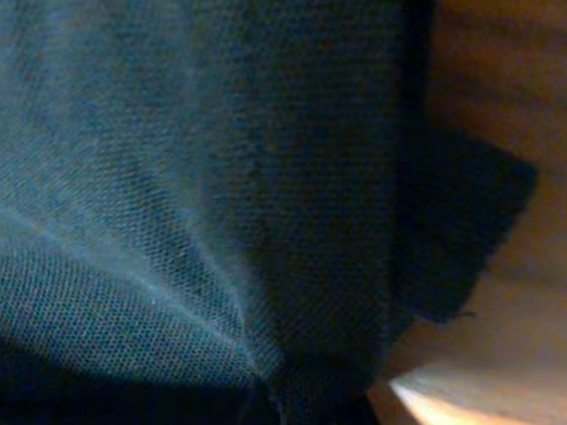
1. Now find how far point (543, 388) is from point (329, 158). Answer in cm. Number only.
5.7
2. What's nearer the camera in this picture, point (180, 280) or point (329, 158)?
point (329, 158)
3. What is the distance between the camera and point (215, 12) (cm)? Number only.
6.6
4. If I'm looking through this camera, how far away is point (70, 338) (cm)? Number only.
10.6
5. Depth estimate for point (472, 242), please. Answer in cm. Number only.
7.3
